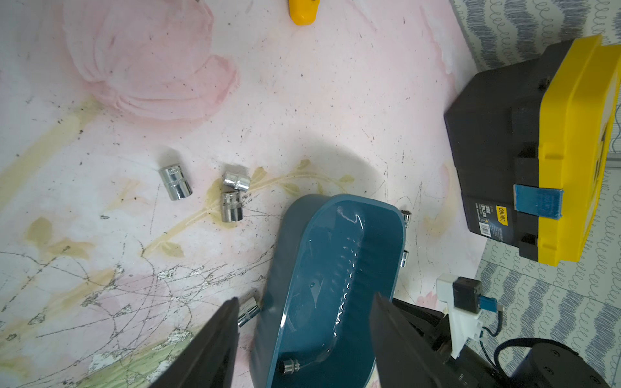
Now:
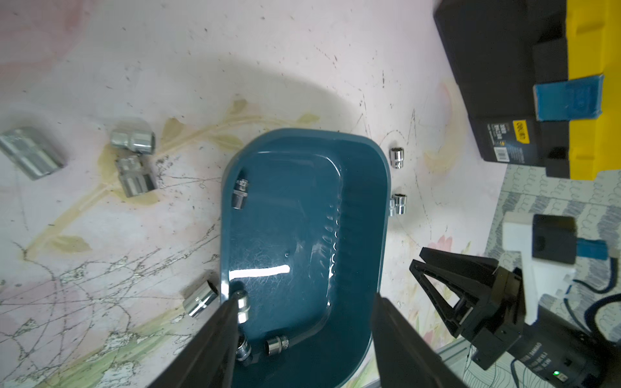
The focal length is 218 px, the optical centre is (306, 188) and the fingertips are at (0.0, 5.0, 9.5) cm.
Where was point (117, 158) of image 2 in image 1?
[221, 191]
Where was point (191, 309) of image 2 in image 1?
[239, 319]
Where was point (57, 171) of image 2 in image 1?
[187, 196]
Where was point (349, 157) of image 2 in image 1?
[374, 216]
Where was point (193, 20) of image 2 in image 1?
[289, 103]
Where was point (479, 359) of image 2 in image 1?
out of view
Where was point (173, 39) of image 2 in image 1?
[274, 114]
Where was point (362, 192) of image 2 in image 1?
[379, 245]
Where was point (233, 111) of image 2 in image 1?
[299, 167]
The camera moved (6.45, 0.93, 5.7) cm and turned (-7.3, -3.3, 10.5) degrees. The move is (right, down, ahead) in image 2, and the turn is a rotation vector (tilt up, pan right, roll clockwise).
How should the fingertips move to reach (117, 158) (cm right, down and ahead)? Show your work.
Match in image 1: (221, 191)
Lens distortion: small
Without the rotation = (221, 191) rotated by (7.3, 3.3, -10.5) degrees = (234, 178)
Disparity in x = 234 - 117 = 117 px
Pixels from centre = 234 - 306 = -72 px
Depth = (focal length × move right - pixels from centre × move ahead) / disparity = (218 × 6.45 - (-72) × 5.7) / 117 = (1406.1 - (-410.4)) / 117 = 1816.5 / 117 = 15.5 cm
Right of the camera = (x - centre x) × depth / focal length = (117 - 306) × 15.5 / 218 = -13.4 cm
Down from the camera = (y - centre y) × depth / focal length = (158 - 188) × 15.5 / 218 = -2.1 cm
From the fingertips = (right, down, depth) - fingertips = (-13.4, -2.1, 15.5) - (0.0, 5.0, 9.5) = (-13.4, -7.1, 6.0) cm
If I closed now, would that point be between the fingertips? no
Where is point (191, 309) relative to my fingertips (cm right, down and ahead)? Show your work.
Match in image 1: (239, 319)
Lens distortion: small
Without the rotation = (239, 319) rotated by (7.3, 3.3, -10.5) degrees = (277, 290)
Disparity in x = 277 - 191 = 86 px
Pixels from centre = 277 - 306 = -29 px
Depth = (focal length × move right - pixels from centre × move ahead) / disparity = (218 × 6.45 - (-29) × 5.7) / 86 = (1406.1 - (-165.3)) / 86 = 1571.4 / 86 = 18.3 cm
Right of the camera ≈ -9.6 cm
Down from the camera ≈ 9.5 cm
From the fingertips = (right, down, depth) - fingertips = (-9.6, 9.5, 18.3) - (0.0, 5.0, 9.5) = (-9.6, 4.5, 8.8) cm
If I closed now, would that point be between the fingertips? no
